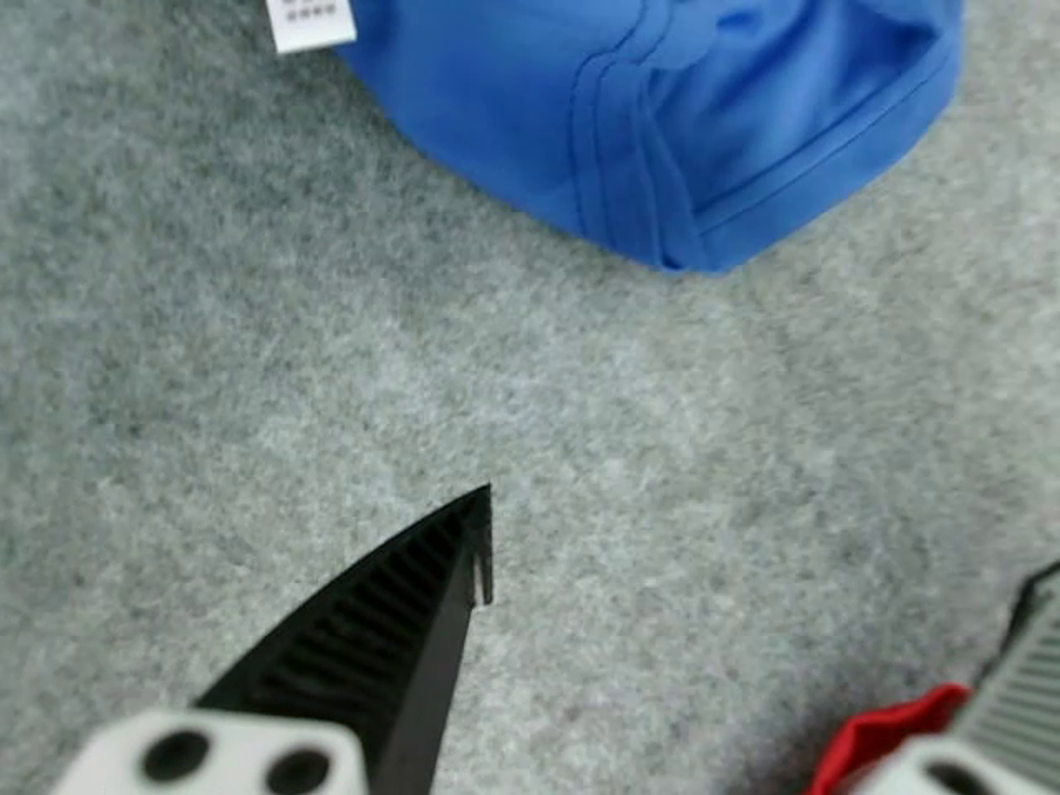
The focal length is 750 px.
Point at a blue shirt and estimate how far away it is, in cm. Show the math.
Location: (664, 100)
Edges: (406, 135), (920, 135)
Apparent size = 920 - 406 = 514 px
Real size ≈ 12.6 cm
Depth = focal length · real size / apparent size = 750 · 12.6 / 514 = 18.4 cm
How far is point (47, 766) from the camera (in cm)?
15.2
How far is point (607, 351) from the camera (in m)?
0.178
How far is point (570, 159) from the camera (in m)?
0.167
